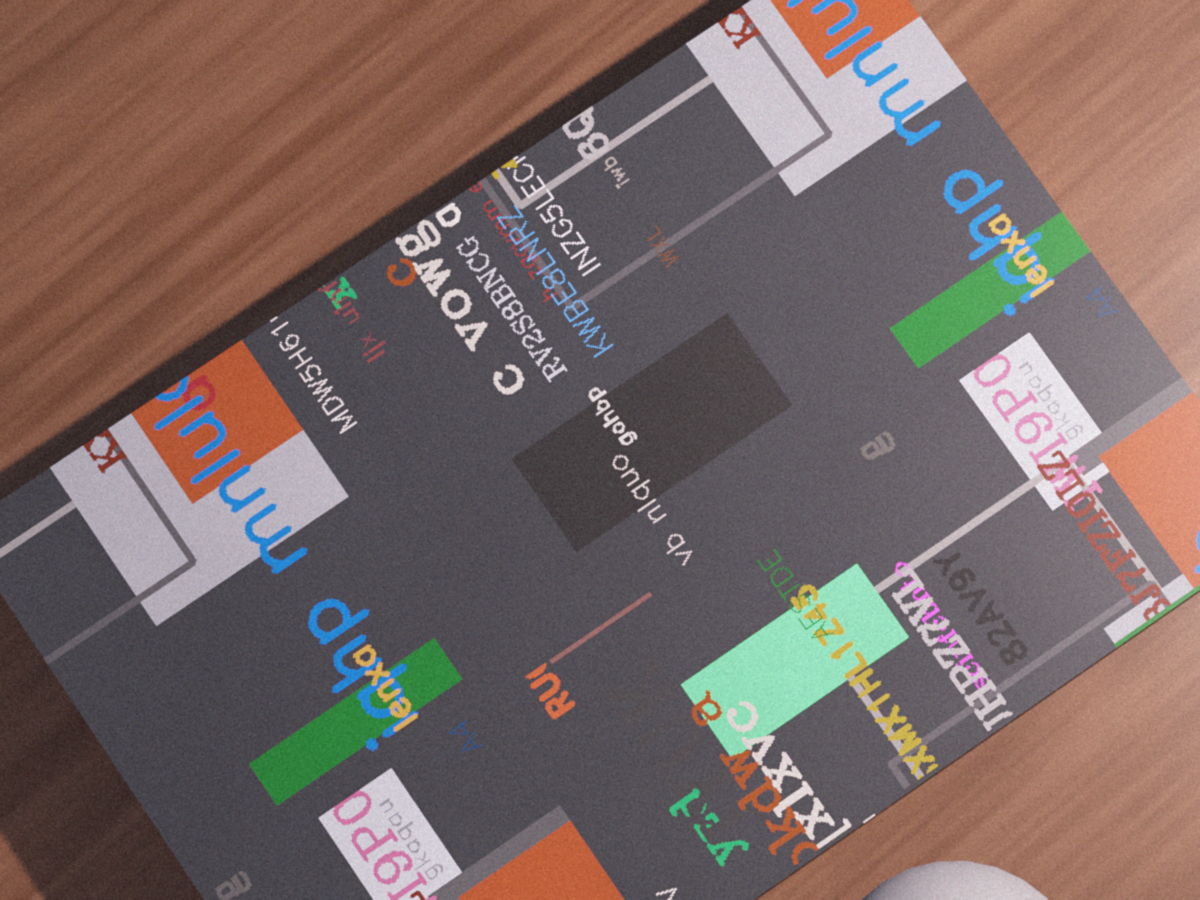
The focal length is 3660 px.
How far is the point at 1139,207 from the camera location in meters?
0.848

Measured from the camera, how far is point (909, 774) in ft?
2.614

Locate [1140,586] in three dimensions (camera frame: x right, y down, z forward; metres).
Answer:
(0.119, 0.030, 0.804)

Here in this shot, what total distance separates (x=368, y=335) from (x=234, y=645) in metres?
0.075

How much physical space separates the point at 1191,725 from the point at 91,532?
25.1 centimetres

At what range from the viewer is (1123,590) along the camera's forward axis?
803 mm

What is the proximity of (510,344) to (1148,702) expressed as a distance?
166 mm

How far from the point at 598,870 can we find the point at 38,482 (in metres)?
0.150

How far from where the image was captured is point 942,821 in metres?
0.824

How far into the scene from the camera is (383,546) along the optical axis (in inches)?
31.70

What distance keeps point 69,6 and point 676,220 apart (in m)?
0.155

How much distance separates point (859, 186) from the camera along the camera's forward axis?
0.819 metres

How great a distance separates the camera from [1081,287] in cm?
81.5

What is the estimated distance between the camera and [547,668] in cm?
80.1

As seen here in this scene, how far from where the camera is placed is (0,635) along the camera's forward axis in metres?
0.831

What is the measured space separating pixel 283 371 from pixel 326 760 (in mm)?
87

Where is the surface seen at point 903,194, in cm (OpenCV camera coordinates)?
(6.8, -5.7, 81.9)

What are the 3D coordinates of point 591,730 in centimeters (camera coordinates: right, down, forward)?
(-0.2, 6.1, 79.8)
